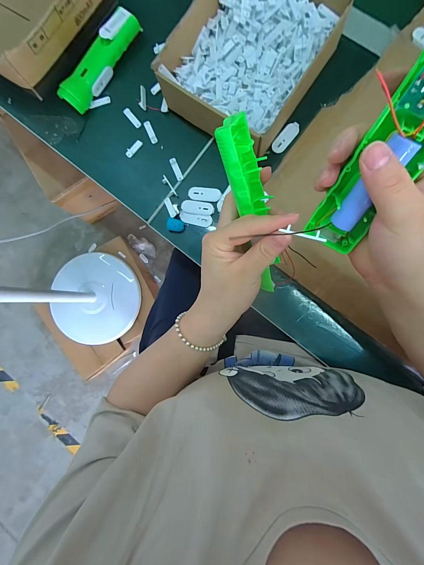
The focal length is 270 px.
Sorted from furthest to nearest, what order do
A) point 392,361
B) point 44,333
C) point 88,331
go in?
point 44,333, point 88,331, point 392,361

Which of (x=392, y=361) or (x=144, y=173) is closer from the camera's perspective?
(x=392, y=361)

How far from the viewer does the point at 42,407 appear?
3.781 feet

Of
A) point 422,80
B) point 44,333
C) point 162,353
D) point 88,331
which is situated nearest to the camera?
point 422,80

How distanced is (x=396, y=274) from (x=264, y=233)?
0.332 ft

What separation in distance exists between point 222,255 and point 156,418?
0.586ft

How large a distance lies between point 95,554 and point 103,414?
169 millimetres

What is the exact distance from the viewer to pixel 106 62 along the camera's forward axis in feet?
1.36

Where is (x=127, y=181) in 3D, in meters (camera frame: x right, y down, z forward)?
(-0.134, -0.161, 0.427)

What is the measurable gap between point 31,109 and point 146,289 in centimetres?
72.5

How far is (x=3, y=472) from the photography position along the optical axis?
123.4cm

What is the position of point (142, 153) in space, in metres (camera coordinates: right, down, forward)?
(-0.110, -0.204, 0.424)

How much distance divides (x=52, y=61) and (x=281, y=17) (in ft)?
1.09

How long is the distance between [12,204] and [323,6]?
1.34 metres

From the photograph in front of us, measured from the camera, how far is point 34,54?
0.37 metres

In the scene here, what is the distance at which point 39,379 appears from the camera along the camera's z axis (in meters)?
1.20

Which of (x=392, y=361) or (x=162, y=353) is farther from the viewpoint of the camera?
(x=392, y=361)

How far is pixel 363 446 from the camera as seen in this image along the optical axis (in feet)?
0.67

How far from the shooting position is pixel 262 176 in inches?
9.92

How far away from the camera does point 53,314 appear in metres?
1.07

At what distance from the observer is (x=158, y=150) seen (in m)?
0.42

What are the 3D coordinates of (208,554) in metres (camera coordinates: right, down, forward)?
(-0.002, 0.165, 0.162)

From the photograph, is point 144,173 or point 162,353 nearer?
point 162,353
